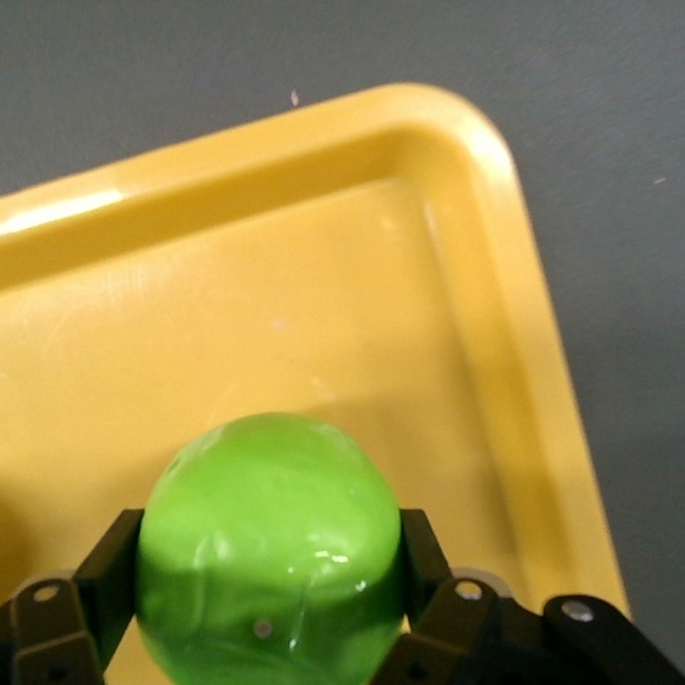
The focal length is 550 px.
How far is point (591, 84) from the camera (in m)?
0.210
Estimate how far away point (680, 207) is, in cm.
21.4
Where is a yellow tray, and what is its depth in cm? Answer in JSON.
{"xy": [327, 260], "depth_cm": 20.6}
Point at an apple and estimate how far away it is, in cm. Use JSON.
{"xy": [270, 584], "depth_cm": 11.9}
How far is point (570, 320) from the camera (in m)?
0.213
